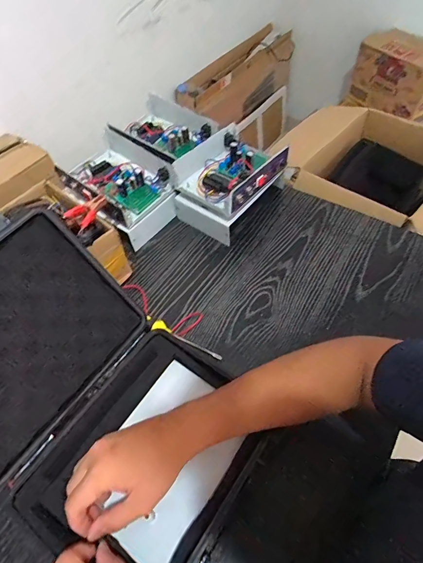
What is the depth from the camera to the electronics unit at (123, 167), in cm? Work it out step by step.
Edges: (56, 165), (146, 243)
Actual size across the view ≈ 25.5 cm
Size in the image = sqrt((146 - 56)^2 + (243 - 165)^2) = 119 px
Focal length ≈ 350 px
Depth = focal length * actual size / size in the image = 350 * 25.5 / 119 = 75.0 cm
